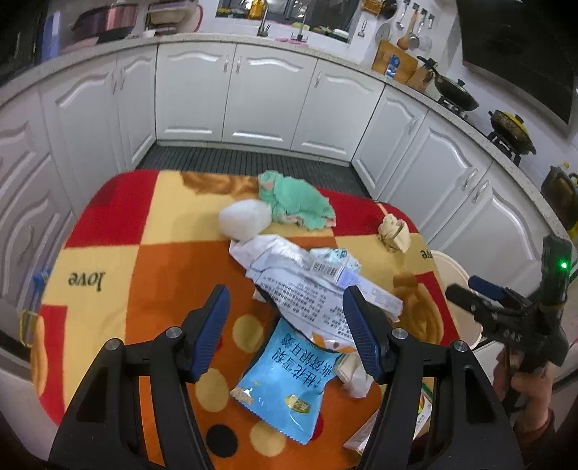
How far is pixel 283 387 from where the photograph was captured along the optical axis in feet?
0.498

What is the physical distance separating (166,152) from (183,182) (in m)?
1.161

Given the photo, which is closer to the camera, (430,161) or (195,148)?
(430,161)

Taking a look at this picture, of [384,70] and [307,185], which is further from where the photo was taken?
[384,70]

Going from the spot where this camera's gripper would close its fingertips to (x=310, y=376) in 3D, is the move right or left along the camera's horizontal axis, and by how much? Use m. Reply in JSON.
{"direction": "right", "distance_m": 0.021}

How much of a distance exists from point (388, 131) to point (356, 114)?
10.68 inches

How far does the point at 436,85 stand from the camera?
840 mm

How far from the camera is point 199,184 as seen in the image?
0.315m

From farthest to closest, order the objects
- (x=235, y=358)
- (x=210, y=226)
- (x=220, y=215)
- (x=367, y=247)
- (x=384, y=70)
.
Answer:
(x=384, y=70), (x=367, y=247), (x=210, y=226), (x=220, y=215), (x=235, y=358)

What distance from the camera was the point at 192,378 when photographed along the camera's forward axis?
61 mm

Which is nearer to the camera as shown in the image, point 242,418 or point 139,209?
point 242,418

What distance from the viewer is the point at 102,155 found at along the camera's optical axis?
1.994 feet

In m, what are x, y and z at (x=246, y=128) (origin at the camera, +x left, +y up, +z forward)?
(0.245, 0.670, 1.259)

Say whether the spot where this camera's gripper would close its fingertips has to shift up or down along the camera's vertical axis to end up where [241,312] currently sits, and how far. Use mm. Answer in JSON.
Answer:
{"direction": "down", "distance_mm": 41}

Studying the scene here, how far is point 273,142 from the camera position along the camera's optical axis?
1.357 meters

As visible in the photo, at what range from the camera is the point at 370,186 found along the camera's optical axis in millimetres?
1313

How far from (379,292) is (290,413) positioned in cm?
13.7

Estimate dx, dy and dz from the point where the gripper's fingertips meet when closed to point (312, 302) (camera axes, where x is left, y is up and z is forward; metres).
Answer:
(-0.020, -0.015, 0.031)

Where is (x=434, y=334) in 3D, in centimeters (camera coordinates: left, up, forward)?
(-20.6, -13.6, 23.7)

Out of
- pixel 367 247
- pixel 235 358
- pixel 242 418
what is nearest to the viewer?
pixel 242 418

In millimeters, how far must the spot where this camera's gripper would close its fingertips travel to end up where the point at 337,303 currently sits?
60

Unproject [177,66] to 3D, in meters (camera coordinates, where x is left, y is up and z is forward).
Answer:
(0.604, 0.942, 0.850)

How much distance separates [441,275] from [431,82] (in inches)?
58.82

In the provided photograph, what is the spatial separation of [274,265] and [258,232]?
93 millimetres

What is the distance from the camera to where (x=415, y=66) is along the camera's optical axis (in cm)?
109.1

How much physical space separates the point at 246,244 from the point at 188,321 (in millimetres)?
164

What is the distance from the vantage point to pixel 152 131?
1091 millimetres
